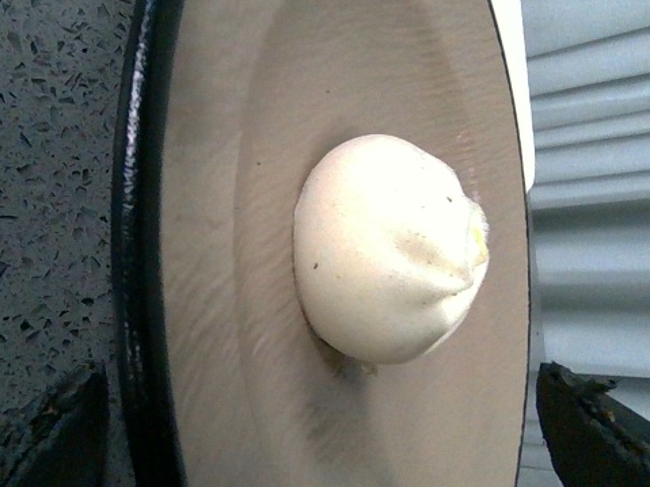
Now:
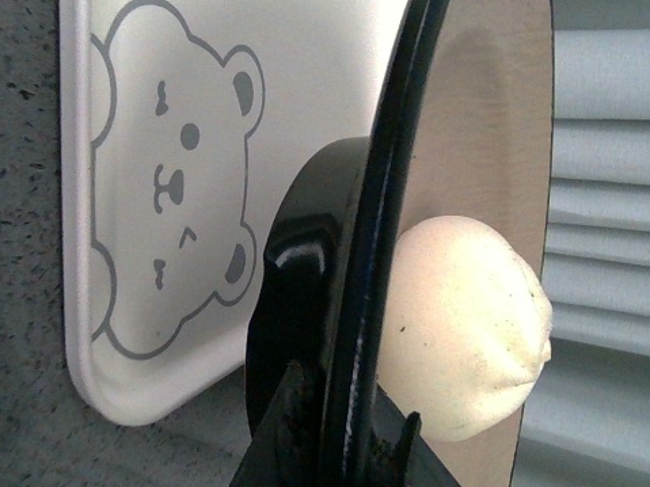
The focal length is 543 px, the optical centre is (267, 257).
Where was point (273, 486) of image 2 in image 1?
on the gripper
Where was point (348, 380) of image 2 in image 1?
on the gripper
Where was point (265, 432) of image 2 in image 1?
on the gripper
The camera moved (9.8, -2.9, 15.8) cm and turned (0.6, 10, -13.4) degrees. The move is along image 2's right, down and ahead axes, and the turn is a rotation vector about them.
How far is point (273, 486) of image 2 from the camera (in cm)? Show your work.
Match in image 1: it moves with the camera, so can't triangulate
Depth ≈ 6.6 cm
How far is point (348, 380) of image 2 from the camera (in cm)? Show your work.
Match in image 1: it moves with the camera, so can't triangulate
Depth ≈ 6.6 cm
